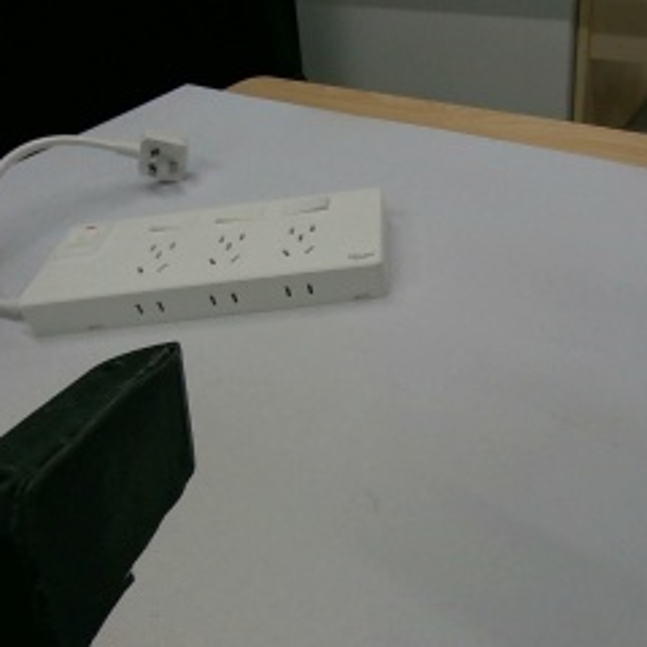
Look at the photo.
In a horizontally flipped copy of this photo, which side of the plug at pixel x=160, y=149 would the white power strip be on: left or right?
=> Left.
In a mirrored, selfie-style preview of this shot, which way from the white power strip is the plug: right or left?
=> Right.
